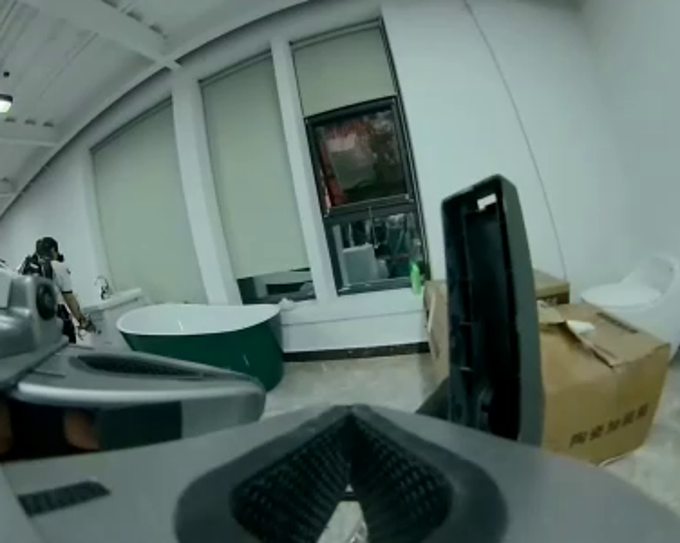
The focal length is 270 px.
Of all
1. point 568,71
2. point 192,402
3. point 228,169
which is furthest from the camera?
point 228,169

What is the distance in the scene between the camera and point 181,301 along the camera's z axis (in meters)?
2.397

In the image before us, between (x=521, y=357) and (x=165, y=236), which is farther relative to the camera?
(x=165, y=236)

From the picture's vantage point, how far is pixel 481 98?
4.778ft

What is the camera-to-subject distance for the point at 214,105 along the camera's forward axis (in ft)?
6.614

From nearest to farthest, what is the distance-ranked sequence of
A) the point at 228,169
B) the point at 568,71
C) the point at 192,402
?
the point at 192,402
the point at 568,71
the point at 228,169

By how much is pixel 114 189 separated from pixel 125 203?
0.858 feet

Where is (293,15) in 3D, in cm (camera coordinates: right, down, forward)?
(-37.4, -193.8, 159.6)

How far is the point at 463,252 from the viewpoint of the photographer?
152 millimetres

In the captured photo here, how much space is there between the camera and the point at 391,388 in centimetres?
153.6

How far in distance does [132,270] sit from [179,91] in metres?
1.825

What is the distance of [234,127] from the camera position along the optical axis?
2012 mm

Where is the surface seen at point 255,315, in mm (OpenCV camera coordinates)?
(-605, 319, 1908)

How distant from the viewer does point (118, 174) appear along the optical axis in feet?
7.739

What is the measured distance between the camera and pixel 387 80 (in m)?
1.720

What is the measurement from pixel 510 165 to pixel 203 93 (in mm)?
2530

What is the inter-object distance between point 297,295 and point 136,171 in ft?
6.779

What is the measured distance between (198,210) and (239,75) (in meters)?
1.187

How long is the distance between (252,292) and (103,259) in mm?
1854

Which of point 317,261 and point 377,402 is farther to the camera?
point 317,261

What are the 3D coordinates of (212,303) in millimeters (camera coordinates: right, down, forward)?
(-1081, 270, 2198)

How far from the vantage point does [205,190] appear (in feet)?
6.705

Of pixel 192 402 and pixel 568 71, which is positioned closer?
pixel 192 402
